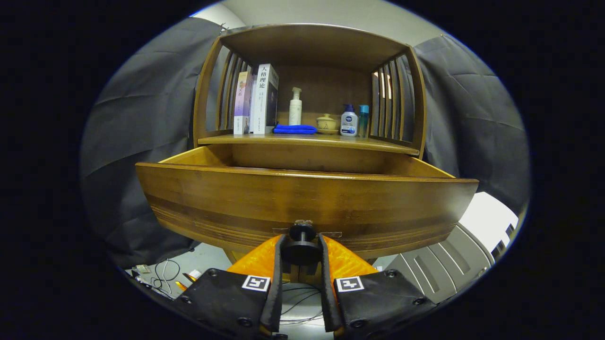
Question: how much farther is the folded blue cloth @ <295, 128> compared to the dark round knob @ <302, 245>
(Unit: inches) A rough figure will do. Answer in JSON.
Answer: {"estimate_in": 14}

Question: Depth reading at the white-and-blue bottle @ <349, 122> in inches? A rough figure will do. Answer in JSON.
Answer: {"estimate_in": 20}

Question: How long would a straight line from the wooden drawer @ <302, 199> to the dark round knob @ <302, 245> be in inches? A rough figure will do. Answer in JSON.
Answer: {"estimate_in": 2}

